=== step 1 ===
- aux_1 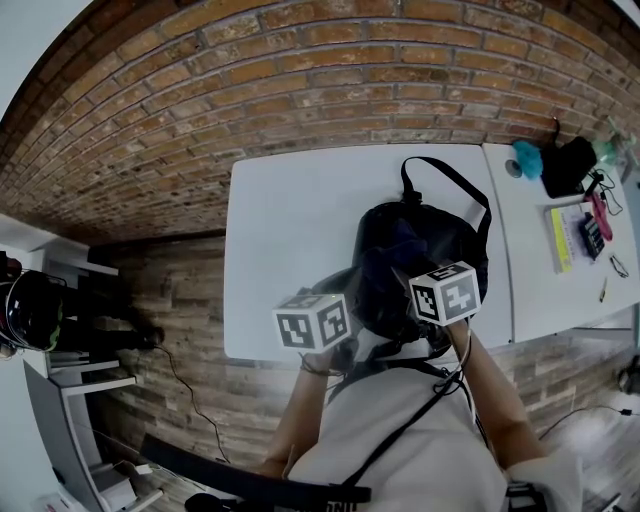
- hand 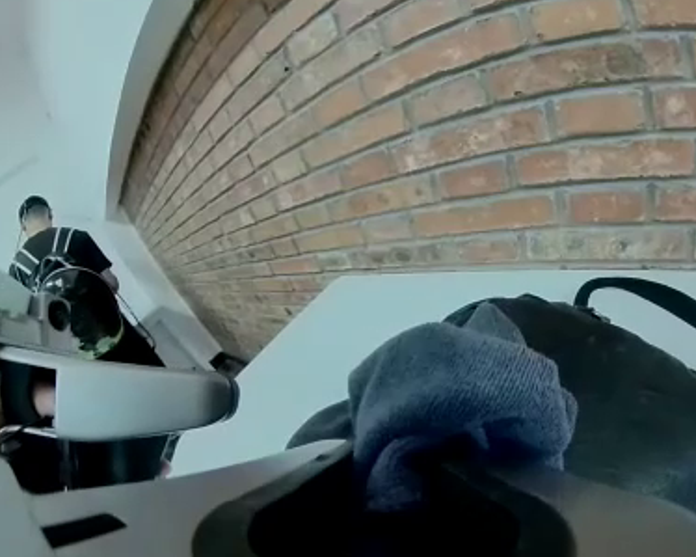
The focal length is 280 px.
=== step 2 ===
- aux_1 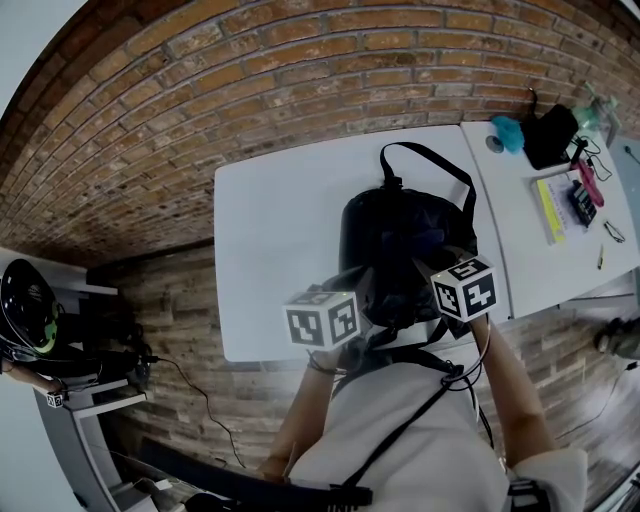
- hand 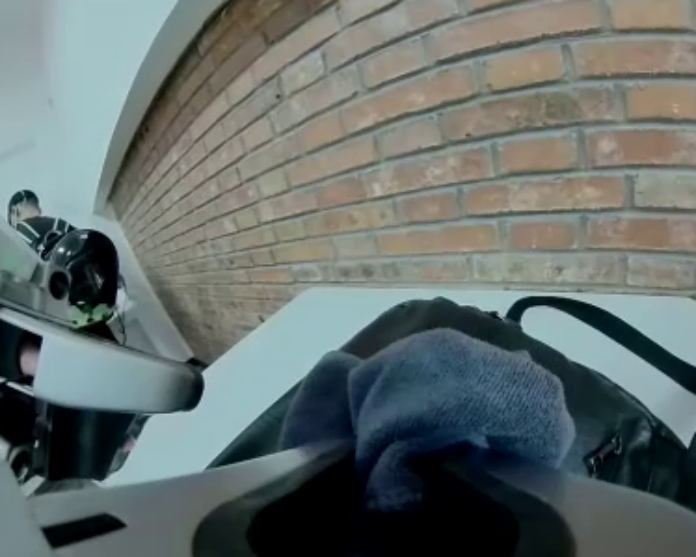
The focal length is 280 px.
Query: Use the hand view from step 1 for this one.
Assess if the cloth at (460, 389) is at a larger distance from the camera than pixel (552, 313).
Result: No
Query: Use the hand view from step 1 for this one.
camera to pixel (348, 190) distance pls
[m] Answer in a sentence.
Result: Pixel (348, 190) is at a depth of 0.541 m.
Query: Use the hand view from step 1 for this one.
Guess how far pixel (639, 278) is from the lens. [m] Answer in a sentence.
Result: Seen from the camera, pixel (639, 278) lies at a depth of 0.243 m.
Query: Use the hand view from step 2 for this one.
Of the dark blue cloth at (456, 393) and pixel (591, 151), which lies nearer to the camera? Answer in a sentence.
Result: Out of the dark blue cloth at (456, 393) and pixel (591, 151), closest to the camera is the dark blue cloth at (456, 393).
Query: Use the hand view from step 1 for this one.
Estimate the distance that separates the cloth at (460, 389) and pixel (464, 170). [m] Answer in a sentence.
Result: The direct distance between the cloth at (460, 389) and pixel (464, 170) works out to 0.398 m.
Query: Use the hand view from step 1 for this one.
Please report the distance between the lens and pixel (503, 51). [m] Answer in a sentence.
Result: The camera depth at pixel (503, 51) is 0.264 m.
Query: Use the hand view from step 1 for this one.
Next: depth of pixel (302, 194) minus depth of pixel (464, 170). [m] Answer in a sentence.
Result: Depth-wise, pixel (302, 194) exceeds pixel (464, 170) by 0.243 m.
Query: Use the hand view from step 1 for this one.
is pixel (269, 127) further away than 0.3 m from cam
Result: Yes
